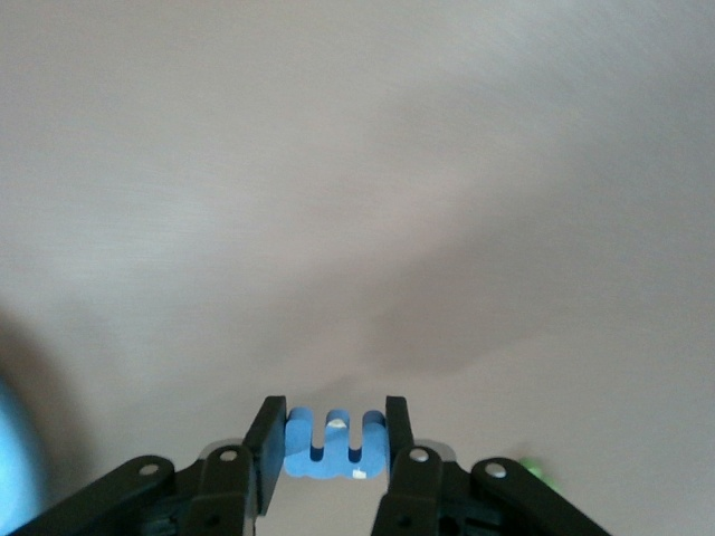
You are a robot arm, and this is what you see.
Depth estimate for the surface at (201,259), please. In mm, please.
Around 199 mm.
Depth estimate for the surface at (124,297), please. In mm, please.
Around 204 mm.
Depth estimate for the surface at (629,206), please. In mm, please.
Around 188 mm.
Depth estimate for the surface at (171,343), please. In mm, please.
Around 209 mm.
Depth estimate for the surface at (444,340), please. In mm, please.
Around 205 mm.
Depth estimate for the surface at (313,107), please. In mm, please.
Around 182 mm.
